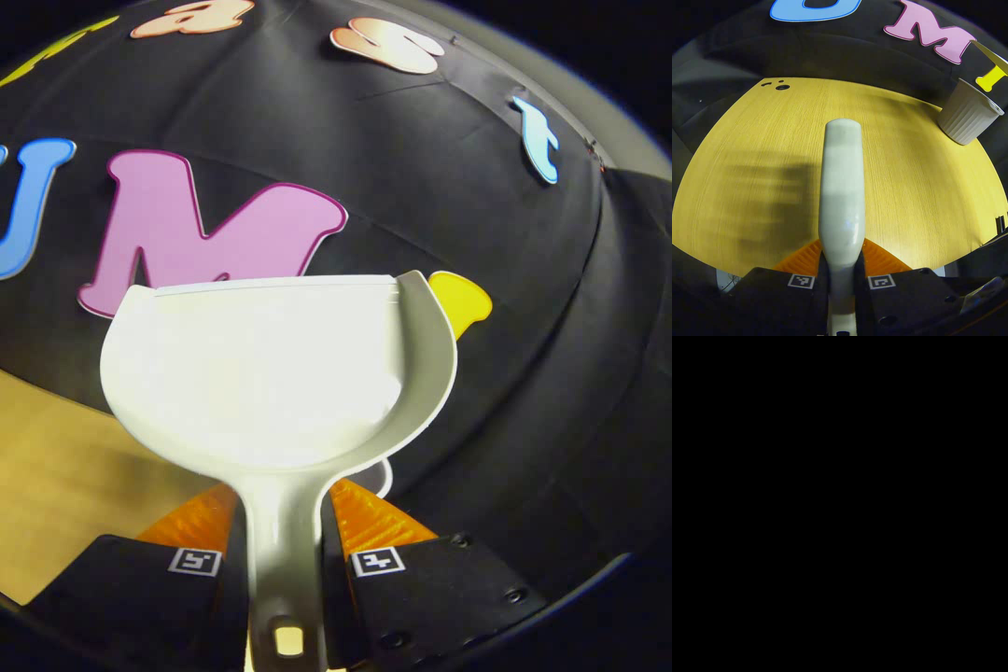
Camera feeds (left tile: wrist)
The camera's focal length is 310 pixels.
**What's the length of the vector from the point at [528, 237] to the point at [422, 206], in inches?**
10.5 inches

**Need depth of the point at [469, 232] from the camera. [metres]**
0.452 metres

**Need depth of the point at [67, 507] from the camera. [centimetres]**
24.7 centimetres

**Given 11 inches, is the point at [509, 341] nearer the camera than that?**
No

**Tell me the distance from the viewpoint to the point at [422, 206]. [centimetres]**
41.7 centimetres

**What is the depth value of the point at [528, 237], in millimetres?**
484 millimetres

